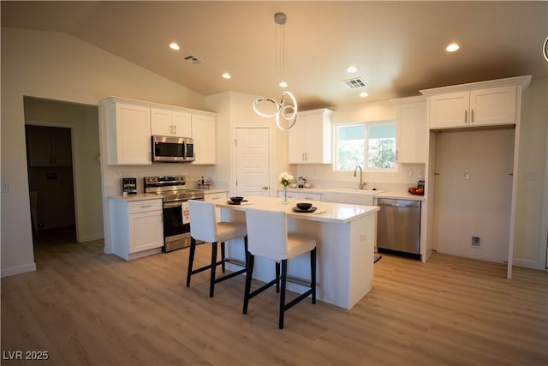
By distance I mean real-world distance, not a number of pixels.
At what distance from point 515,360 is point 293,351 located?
157 centimetres

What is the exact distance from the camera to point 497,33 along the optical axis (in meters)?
2.93

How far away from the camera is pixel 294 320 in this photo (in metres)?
2.59

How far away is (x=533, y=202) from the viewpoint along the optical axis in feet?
12.3

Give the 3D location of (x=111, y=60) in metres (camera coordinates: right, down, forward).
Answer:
(-2.56, -1.93, 4.57)

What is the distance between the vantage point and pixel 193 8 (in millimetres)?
3209

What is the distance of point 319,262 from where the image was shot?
9.77 ft

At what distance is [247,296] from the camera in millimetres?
2689

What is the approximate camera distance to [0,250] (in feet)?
11.7

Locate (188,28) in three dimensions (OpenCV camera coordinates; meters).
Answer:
(-1.06, -1.92, 3.61)

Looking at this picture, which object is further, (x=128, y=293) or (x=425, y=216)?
(x=425, y=216)

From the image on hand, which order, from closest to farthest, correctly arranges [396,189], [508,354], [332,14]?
[508,354] < [332,14] < [396,189]

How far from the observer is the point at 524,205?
3814 millimetres

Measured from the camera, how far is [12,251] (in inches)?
146

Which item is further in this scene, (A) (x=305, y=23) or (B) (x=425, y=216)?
(B) (x=425, y=216)

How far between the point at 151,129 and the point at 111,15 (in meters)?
1.67

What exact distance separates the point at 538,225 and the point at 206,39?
16.2 ft

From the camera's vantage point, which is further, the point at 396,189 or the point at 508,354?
the point at 396,189

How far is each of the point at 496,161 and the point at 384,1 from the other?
2.80 metres

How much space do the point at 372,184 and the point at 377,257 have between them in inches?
54.9

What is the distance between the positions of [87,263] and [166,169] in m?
1.95

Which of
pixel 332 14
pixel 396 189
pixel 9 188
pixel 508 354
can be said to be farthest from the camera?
pixel 396 189

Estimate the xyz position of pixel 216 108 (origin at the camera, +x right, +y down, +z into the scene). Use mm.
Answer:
(-1143, -1473, 5727)
